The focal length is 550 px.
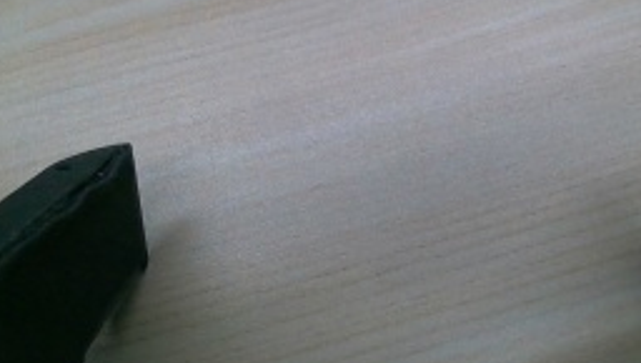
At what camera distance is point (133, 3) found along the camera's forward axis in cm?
12.5

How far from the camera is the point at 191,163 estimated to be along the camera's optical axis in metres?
0.11

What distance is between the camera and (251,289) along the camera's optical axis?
0.330ft

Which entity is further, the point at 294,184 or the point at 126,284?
the point at 294,184

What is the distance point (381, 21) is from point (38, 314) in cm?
8.7

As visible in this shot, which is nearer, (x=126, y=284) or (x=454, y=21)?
(x=126, y=284)

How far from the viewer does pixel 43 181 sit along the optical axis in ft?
0.25

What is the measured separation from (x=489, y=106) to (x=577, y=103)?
0.02 metres

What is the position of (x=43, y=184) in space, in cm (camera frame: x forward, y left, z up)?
(7.5, 3.7, 0.0)

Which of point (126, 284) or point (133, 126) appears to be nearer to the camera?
point (126, 284)

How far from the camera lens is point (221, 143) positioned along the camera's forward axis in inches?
4.37

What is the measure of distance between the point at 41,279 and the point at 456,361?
2.56 inches

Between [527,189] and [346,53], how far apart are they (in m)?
0.05

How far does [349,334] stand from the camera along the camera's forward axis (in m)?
0.10

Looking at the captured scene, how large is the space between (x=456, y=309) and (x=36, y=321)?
0.213ft

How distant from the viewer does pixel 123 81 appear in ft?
0.39

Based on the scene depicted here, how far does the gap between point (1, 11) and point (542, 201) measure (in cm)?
12.6

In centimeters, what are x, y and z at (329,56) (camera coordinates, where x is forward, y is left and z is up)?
(11.7, -0.2, 2.7)

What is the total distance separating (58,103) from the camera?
0.384 ft

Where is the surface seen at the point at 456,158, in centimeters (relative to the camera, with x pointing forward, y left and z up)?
(10.6, -2.7, 0.4)

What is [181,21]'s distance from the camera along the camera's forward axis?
0.12m
